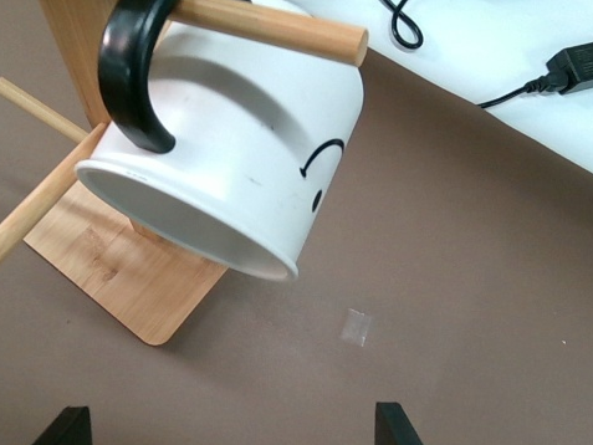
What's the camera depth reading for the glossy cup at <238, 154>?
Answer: 0.157 m
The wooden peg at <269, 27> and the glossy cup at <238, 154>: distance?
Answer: 0.042 m
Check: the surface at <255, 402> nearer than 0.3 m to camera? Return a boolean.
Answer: false
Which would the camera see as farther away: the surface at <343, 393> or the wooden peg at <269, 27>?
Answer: the surface at <343, 393>
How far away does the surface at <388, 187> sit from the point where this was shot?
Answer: 0.492 m
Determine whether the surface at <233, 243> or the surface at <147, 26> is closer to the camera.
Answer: the surface at <147, 26>
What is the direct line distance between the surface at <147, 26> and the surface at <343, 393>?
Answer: 0.372 m
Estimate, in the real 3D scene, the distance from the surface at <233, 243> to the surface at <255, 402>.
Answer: 0.246 m
